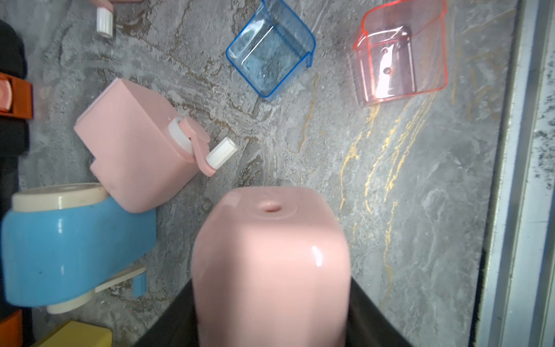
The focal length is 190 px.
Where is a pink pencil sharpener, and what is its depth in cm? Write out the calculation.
Position in the image: (270, 264)
Endpoints: (191, 266), (350, 266)
Size in the image = 350 - 191 = 159 px
Actual size: about 5.5 cm
Distance from the camera = focal length * actual size / size in the image = 190 * 5.5 / 159 = 6.6 cm
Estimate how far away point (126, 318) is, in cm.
20.8
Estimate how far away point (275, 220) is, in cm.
6.8
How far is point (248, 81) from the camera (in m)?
0.171
